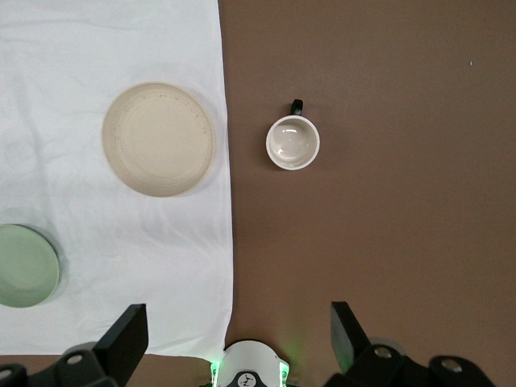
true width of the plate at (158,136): 23 centimetres
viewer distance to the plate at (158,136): 64 centimetres
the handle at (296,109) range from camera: 60 centimetres
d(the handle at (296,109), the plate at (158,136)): 28 centimetres
